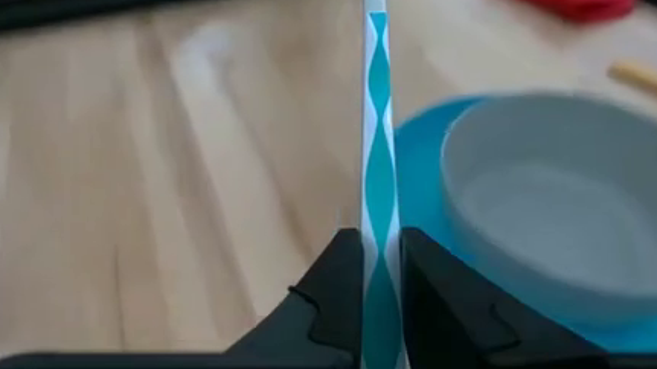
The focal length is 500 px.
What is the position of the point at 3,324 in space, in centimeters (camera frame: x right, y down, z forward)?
(-18.2, 7.8, 27.7)

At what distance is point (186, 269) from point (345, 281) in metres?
0.245

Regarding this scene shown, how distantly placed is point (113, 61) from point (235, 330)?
1.056ft

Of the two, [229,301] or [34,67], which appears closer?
[229,301]

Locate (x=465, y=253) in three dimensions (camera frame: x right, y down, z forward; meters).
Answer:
(0.077, 0.038, 0.275)

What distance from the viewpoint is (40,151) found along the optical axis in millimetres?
379

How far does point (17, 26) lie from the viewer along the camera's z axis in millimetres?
510

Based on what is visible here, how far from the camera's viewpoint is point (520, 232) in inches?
12.32

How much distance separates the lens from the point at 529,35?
0.511 meters

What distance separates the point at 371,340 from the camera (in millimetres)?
88

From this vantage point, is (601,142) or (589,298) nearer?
(589,298)

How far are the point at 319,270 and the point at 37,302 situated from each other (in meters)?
0.269

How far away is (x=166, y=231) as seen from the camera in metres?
0.325

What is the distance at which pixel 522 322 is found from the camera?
6.5 centimetres

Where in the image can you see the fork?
(372, 118)

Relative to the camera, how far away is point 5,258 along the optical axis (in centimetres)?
30.9

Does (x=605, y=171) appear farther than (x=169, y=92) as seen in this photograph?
No

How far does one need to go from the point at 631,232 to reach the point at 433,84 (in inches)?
8.24
